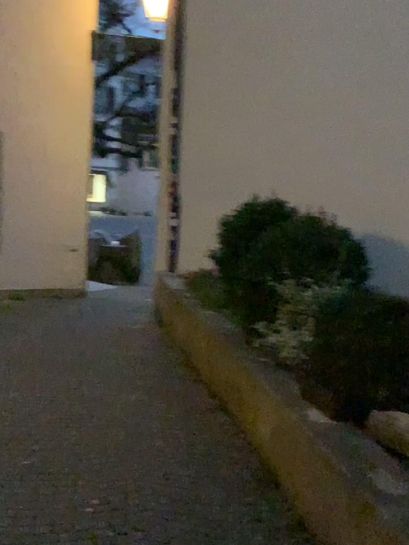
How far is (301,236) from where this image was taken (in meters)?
4.95

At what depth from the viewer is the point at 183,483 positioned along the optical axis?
360cm

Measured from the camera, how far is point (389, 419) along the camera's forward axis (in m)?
3.14

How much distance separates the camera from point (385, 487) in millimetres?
2551

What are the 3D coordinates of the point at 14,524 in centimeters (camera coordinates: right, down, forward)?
(-82, 108, 313)

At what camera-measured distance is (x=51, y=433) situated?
4.28 metres

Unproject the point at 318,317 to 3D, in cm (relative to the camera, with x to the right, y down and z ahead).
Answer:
(63, 25, 393)

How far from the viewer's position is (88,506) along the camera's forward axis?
3.30 meters

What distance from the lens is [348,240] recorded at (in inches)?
194

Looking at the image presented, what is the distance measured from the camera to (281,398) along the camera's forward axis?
12.3 ft

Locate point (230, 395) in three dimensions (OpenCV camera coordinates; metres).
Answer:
(0.16, 0.75, 4.38)

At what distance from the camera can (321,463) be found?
300 cm
